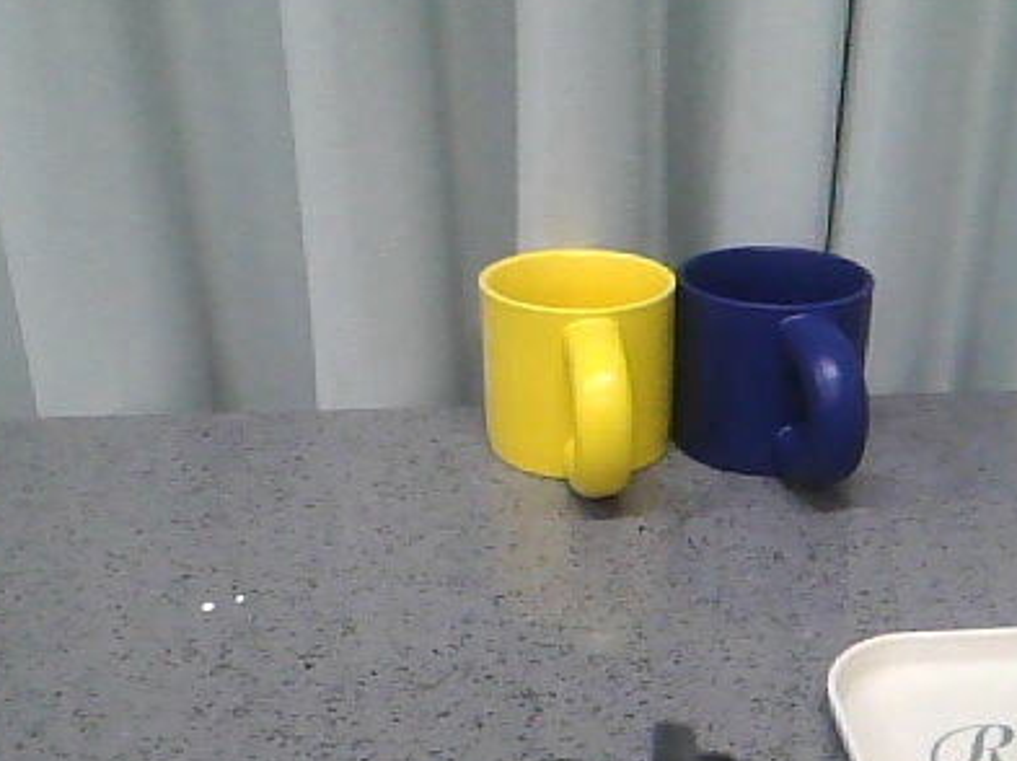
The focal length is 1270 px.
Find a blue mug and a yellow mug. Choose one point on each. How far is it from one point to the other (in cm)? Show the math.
Blue mug: at (772, 317), depth ≈ 53.6 cm
Yellow mug: at (578, 322), depth ≈ 53.2 cm
Difference in the image plane ≈ 8.2 cm
Depth difference = 53.6 - 53.2 = 0.4 cm
Distance = √(difference in the image plane² + depth difference²) = √(8.2² + 0.4²) = 8.2 cm
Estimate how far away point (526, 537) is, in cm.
53.0
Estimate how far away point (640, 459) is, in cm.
58.2
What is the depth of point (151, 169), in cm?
59.0
